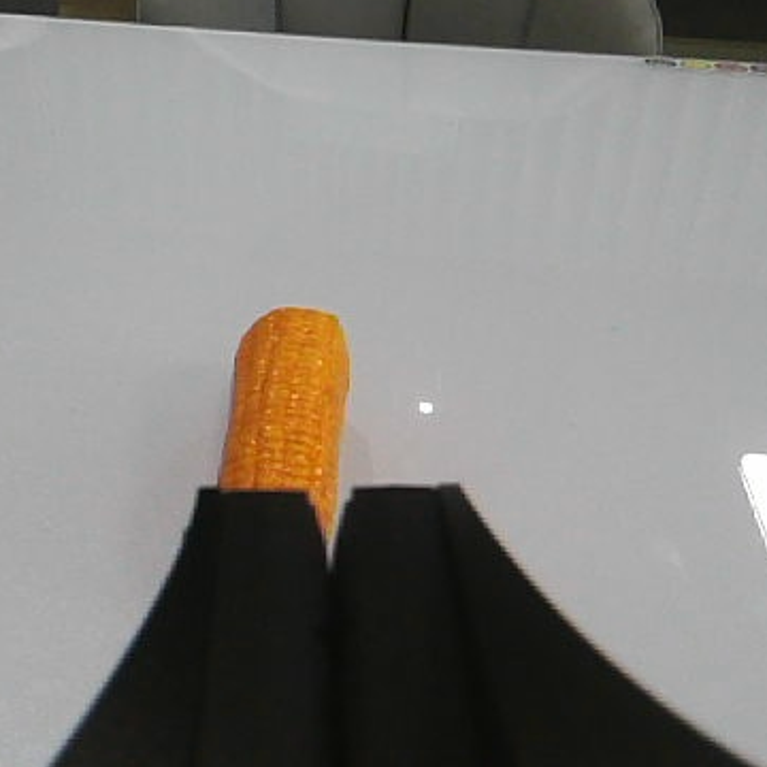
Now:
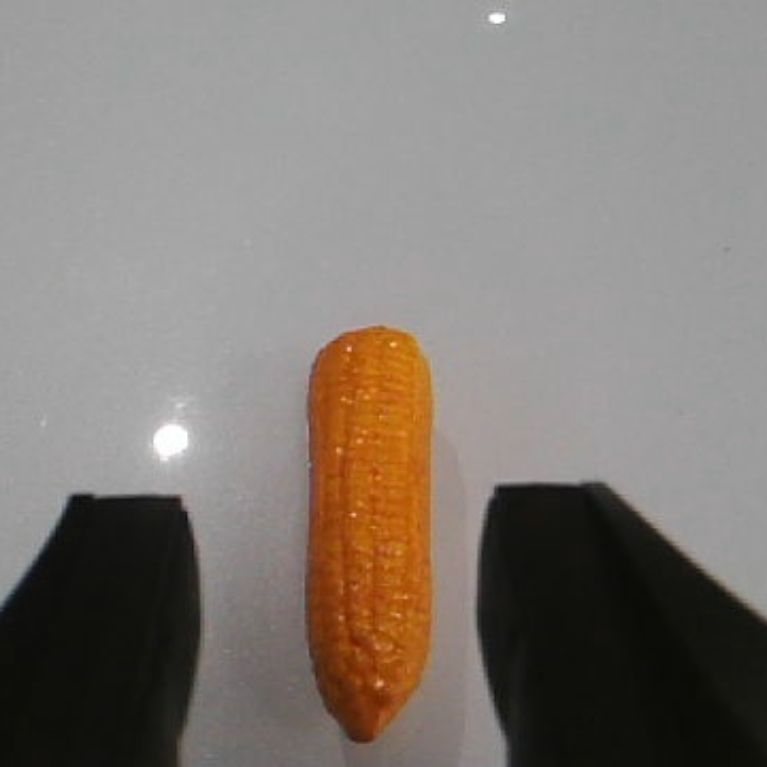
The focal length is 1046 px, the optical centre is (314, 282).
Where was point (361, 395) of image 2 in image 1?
[286, 338]
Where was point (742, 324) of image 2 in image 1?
[630, 372]
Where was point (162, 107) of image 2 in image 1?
[125, 205]
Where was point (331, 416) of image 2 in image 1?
[256, 354]
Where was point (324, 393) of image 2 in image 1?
[252, 342]
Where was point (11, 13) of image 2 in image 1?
[0, 141]
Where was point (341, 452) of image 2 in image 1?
[263, 375]
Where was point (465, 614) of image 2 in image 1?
hidden
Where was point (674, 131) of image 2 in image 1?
[571, 252]
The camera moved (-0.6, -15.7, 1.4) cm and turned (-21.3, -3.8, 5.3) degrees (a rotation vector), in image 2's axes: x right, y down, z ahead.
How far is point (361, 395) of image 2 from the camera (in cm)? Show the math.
In image 1: (286, 338)
Lens distortion: small
Without the rotation = (286, 338) rotated by (21.3, 3.8, -5.3) degrees = (343, -63)
Shift in y = -63 − 395 = -458 px
Pixels from centre = -63 − 282 = -345 px
Depth = (focal length × move down − pixels from centre × move ahead) ÷ shift = (1046 × (-15.7) − (-345) × 1.4) ÷ (-458) = (-16422.2 − (-483)) ÷ (-458) = -15939.2 ÷ (-458) = 34.8 cm
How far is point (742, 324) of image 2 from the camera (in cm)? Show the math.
In image 1: (630, 372)
Lens distortion: small
Without the rotation = (630, 372) rotated by (21.3, 3.8, -5.3) degrees = (713, -64)
Shift in y = -64 − 324 = -388 px
Pixels from centre = -64 − 282 = -346 px
Depth = (focal length × move down − pixels from centre × move ahead) ÷ shift = (1046 × (-15.7) − (-346) × 1.4) ÷ (-388) = (-16422.2 − (-484.4)) ÷ (-388) = -15937.8 ÷ (-388) = 41.1 cm
